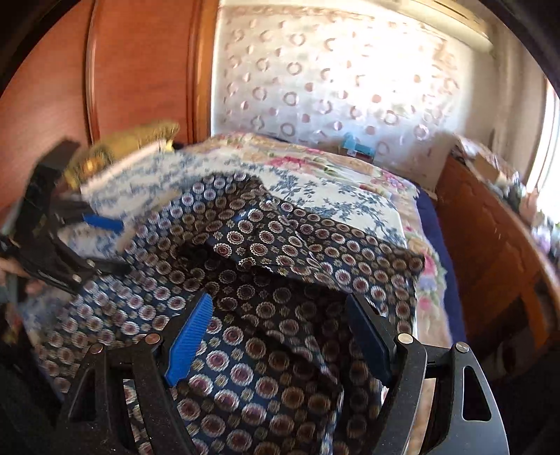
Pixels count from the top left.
What is the depth value of the spot at pixel (233, 118) (m)?
Answer:
1.95
Where along the depth axis is the spot at pixel (394, 350), counting from the camera (m)?
Answer:
0.06
What depth would a depth sensor at the camera report for the spot at pixel (437, 159) (m)?
Answer:
1.44
Please tell me the depth of the spot at pixel (433, 225) as seen from the camera. Measure in m.
Answer:
0.78
Distance from camera: which is greater, the spot at pixel (232, 84) or the spot at pixel (155, 97)?
Answer:
spot at pixel (232, 84)
